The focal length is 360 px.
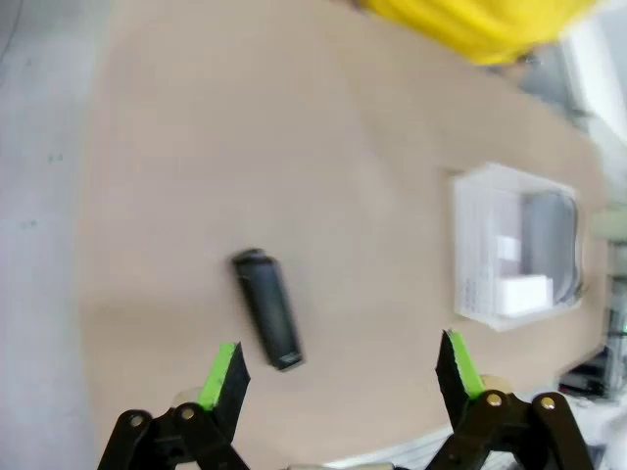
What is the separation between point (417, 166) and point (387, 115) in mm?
80

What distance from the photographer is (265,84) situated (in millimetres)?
365

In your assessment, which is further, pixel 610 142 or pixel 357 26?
pixel 610 142

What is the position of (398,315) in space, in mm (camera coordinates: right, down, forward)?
(106, 95, 433)

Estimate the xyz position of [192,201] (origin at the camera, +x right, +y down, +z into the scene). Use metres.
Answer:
(-0.119, -0.038, 0.332)

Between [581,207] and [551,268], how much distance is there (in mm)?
351

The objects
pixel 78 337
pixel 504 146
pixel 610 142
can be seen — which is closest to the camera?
pixel 78 337

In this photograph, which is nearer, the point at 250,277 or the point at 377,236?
the point at 250,277

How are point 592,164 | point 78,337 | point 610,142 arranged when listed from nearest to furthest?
point 78,337 → point 592,164 → point 610,142

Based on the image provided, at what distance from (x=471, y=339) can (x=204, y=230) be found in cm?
41.2

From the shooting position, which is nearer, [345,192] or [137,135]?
[137,135]

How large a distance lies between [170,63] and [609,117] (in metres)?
1.407

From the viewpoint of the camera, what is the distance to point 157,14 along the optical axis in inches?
12.17

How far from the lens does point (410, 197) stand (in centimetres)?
44.8

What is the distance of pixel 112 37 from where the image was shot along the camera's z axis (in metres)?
0.289

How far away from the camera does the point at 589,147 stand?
2.478 feet

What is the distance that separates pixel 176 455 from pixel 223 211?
0.276 m

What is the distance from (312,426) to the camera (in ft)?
1.239

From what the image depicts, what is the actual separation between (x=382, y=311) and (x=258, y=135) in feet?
0.824

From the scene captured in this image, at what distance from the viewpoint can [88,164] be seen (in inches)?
11.29

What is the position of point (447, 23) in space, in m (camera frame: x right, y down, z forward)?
(0.211, -0.344, 0.464)

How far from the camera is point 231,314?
346mm

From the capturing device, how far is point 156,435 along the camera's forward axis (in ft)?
0.289
